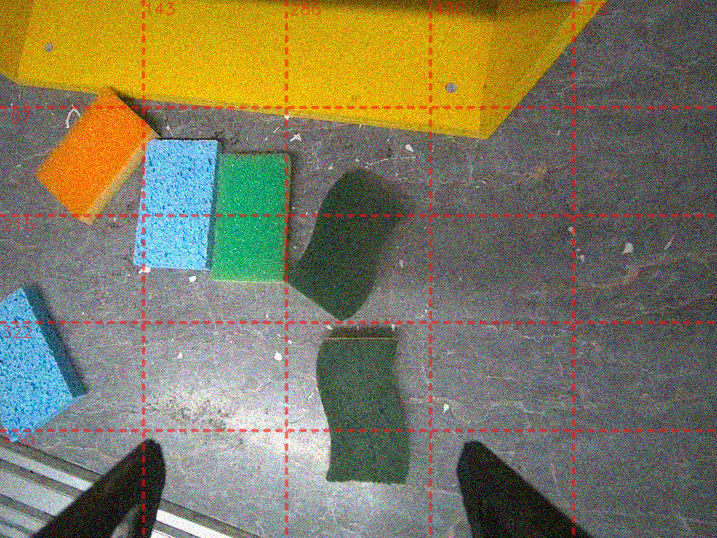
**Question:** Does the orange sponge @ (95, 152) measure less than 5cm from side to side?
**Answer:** No.

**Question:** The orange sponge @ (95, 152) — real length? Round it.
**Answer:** 11cm.

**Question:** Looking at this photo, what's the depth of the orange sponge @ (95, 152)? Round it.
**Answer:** 31cm.

